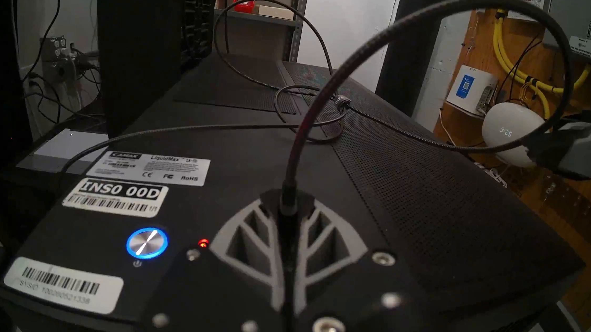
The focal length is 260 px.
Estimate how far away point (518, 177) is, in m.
0.875
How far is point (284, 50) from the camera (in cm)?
164.5
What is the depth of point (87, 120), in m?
0.907
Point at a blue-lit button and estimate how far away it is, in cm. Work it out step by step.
Location: (147, 242)
Edge pixels: (126, 243), (168, 243)
Apparent size = 168 - 126 = 42 px
True size ≈ 1.8 cm
Depth = focal length · true size / apparent size = 260 · 1.8 / 42 = 11.1 cm
